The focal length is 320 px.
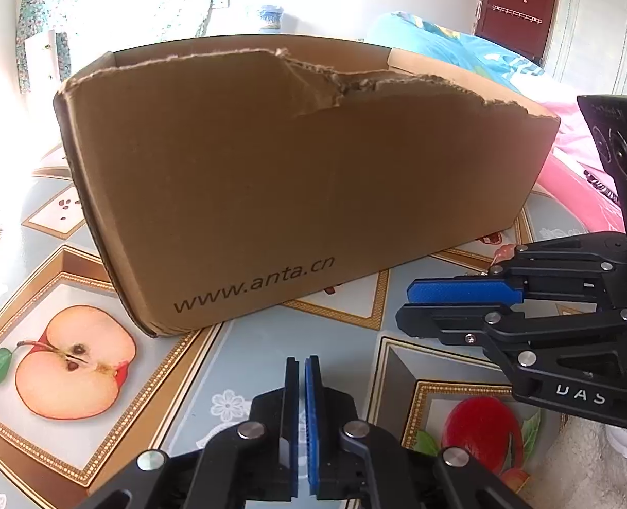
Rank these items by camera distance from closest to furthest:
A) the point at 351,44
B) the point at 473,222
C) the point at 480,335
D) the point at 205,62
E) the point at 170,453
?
the point at 205,62 < the point at 170,453 < the point at 480,335 < the point at 473,222 < the point at 351,44

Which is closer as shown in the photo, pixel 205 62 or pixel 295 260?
pixel 205 62

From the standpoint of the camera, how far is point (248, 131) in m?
0.088

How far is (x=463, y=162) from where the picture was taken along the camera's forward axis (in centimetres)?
15.0

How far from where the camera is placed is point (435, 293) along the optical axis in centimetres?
15.1

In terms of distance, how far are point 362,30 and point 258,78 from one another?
2566mm

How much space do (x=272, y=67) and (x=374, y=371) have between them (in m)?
0.127

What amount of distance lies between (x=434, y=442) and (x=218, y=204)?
0.419 ft

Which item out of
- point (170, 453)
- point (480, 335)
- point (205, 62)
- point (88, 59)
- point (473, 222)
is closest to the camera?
point (205, 62)

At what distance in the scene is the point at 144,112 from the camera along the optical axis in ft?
0.225

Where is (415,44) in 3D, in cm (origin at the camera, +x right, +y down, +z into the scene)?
(19.2, -39.8, 47.5)

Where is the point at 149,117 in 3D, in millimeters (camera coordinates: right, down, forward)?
(-42, -38, 70)

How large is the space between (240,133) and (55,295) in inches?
5.77

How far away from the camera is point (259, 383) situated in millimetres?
124

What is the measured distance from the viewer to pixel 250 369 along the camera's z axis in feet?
0.422

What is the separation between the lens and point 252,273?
0.132 meters

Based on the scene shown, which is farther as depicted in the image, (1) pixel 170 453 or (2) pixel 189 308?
(2) pixel 189 308

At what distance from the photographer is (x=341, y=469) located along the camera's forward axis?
64 millimetres

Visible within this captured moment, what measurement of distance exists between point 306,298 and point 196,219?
0.263 feet

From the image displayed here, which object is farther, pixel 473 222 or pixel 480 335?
pixel 473 222

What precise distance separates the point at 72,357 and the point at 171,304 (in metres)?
0.063

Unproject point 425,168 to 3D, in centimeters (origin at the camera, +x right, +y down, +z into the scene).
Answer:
(5.3, -4.2, 13.9)

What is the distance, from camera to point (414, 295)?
0.157 metres
